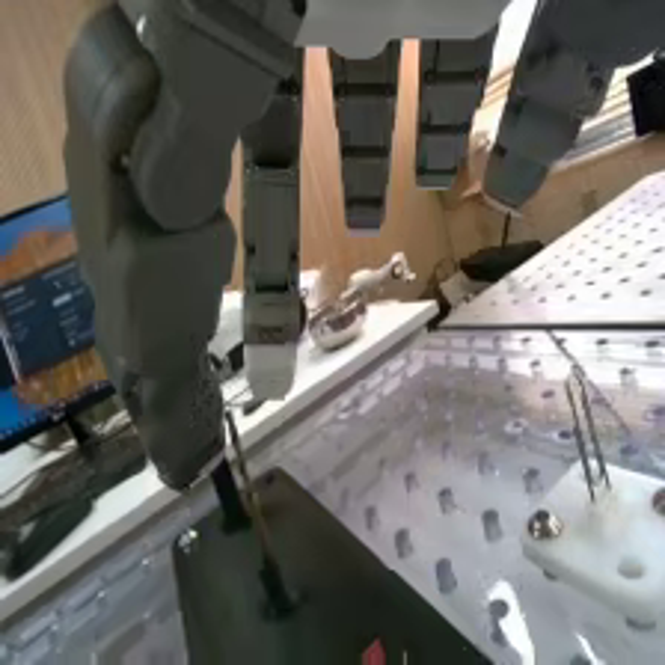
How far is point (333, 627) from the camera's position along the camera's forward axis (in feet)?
0.420

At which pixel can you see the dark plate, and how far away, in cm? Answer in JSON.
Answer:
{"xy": [333, 586], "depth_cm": 14.4}

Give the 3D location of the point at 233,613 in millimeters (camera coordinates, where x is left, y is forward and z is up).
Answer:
(40, 154, -81)

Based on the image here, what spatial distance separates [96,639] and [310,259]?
262.9cm

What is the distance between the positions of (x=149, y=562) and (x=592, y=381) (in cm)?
25.1

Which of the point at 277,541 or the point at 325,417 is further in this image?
the point at 325,417

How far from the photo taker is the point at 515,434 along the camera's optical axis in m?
0.187

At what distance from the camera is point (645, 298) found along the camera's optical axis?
0.811ft

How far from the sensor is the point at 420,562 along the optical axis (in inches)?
5.80

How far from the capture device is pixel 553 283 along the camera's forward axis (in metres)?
0.343

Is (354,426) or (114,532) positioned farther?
(114,532)

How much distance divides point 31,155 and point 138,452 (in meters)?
2.237

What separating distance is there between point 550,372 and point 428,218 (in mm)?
3252

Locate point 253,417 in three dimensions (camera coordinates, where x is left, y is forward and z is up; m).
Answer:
(0.127, 0.623, -0.099)

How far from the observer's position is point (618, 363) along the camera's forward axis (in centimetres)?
19.9

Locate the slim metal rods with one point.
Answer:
(589,434)

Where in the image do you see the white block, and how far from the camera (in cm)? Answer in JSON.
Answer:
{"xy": [598, 538], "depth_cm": 11.4}

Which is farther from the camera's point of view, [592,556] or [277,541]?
[277,541]

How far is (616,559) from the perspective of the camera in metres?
0.107

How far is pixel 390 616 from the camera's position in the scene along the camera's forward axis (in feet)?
0.405
